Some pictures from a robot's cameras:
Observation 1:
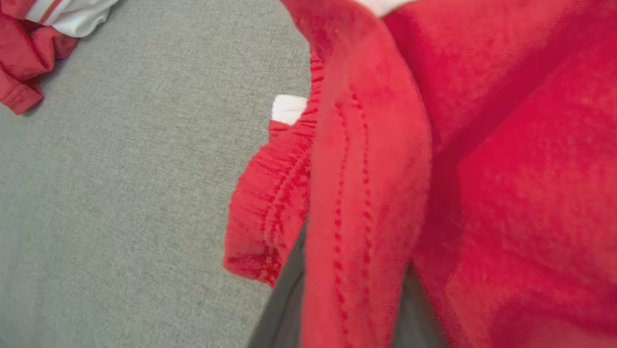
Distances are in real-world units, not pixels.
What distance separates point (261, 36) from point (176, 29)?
0.078 metres

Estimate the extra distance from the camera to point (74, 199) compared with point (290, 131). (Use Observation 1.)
0.123 metres

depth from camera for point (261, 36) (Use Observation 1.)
0.201 metres

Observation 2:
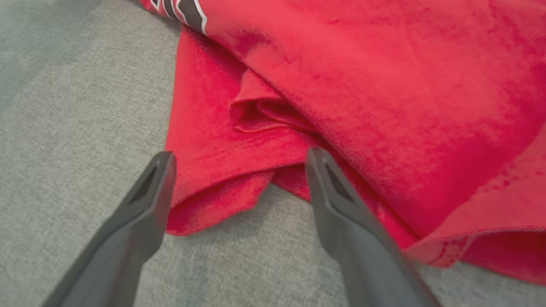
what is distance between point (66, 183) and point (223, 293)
0.104 metres

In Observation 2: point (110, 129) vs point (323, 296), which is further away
point (110, 129)

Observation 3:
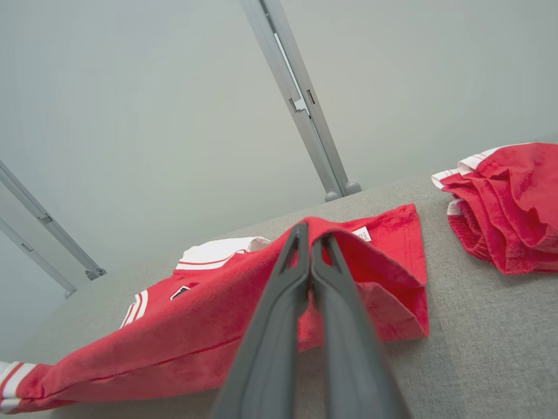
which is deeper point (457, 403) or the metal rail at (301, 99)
the metal rail at (301, 99)

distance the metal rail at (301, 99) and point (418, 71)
0.258 metres

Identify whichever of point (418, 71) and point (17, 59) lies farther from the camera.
point (17, 59)

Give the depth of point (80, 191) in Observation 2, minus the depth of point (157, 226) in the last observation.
-0.783 metres

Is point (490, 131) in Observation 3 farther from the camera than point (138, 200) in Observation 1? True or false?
true

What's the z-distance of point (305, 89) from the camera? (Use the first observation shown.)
0.173 metres

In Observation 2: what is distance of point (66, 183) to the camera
0.161 metres

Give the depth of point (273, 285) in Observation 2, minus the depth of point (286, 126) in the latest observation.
-0.569 metres

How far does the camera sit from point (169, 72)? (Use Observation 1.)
0.234 metres

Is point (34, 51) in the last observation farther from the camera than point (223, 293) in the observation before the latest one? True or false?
true

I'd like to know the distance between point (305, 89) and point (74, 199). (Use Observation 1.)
0.183 metres

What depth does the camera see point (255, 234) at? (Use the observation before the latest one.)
0.133 metres

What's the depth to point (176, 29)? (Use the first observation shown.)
0.245 metres

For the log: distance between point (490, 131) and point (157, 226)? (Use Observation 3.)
0.959 metres

